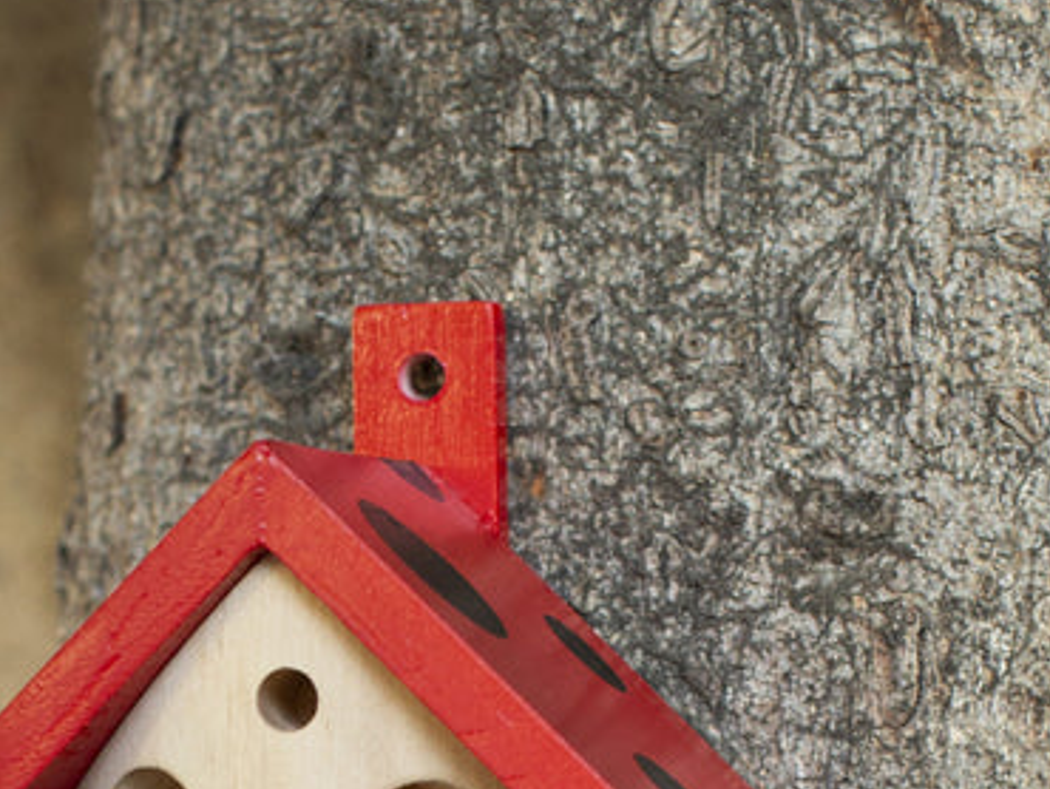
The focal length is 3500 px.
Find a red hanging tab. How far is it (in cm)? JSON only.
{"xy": [435, 395], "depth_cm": 51.2}
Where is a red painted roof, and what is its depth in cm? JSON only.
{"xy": [427, 639], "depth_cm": 45.3}
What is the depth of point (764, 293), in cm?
50.7
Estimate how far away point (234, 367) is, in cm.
54.9
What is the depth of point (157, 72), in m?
0.56
